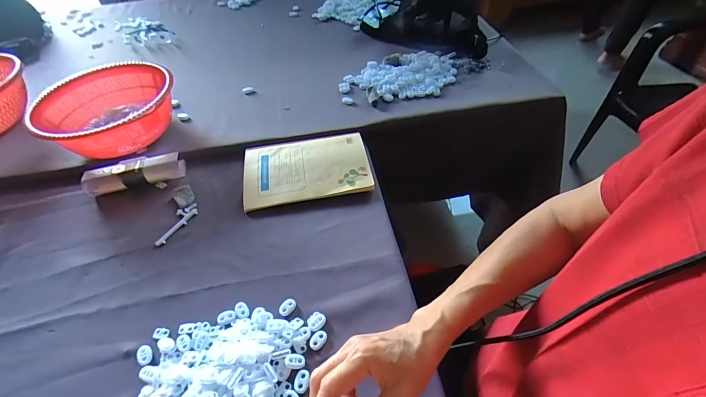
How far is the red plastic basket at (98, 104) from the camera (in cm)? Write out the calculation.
Edges: (24, 123), (172, 98)
Real span ≈ 27.8 cm
Apparent span = √((172 - 24)² + (123 - 98)²) = 150 px
Focal length ≈ 340 px
Depth = focal length · real span / apparent span = 340 · 27.8 / 150 = 63.0 cm
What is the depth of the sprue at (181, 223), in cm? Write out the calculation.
Edges: (154, 243), (197, 203)
Real span ≈ 9.0 cm
Apparent span = √((197 - 154)² + (243 - 203)²) = 59 px
Depth = focal length · real span / apparent span = 340 · 9.0 / 59 = 51.9 cm
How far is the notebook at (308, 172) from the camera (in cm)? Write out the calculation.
Edges: (243, 182), (369, 160)
Real span ≈ 21.8 cm
Apparent span = √((369 - 243)² + (182 - 160)²) = 128 px
Depth = focal length · real span / apparent span = 340 · 21.8 / 128 = 57.9 cm
